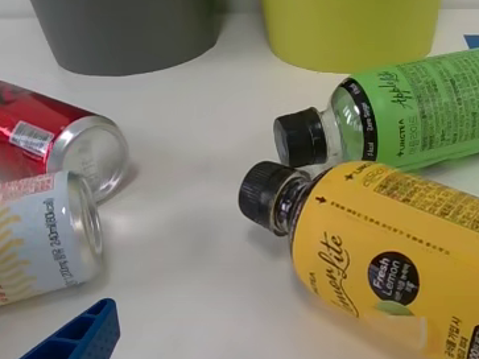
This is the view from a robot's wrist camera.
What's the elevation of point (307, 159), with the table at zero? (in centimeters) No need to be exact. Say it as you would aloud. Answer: three centimetres
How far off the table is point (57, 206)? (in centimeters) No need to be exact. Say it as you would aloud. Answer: five centimetres
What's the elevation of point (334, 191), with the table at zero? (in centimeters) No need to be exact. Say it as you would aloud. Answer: six centimetres
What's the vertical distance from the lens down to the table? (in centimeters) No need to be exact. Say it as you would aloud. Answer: eighteen centimetres
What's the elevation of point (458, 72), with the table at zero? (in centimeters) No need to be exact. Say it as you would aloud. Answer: six centimetres
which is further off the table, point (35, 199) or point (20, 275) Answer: point (35, 199)
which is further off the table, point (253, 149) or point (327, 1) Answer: point (327, 1)
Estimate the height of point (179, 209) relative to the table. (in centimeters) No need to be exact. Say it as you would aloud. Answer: zero centimetres
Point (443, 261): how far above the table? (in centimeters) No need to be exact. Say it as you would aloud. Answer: six centimetres
